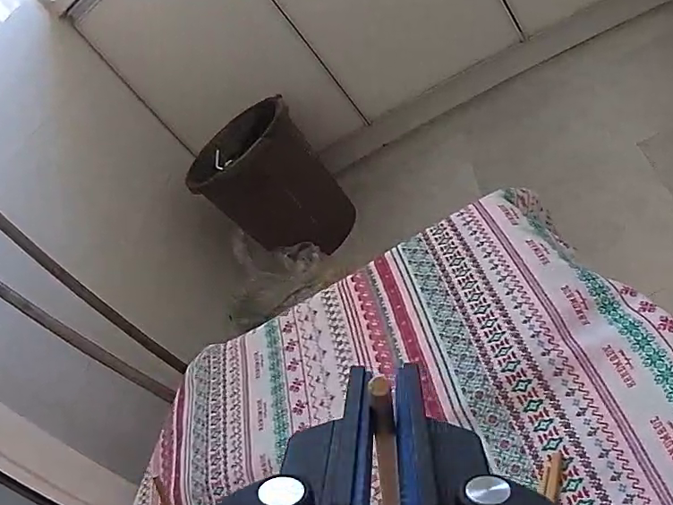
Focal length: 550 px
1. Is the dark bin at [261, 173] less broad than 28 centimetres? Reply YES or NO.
YES
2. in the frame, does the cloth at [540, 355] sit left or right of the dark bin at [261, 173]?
right
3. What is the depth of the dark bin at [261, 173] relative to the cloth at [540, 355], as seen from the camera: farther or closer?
farther
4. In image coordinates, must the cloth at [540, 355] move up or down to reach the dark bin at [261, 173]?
up
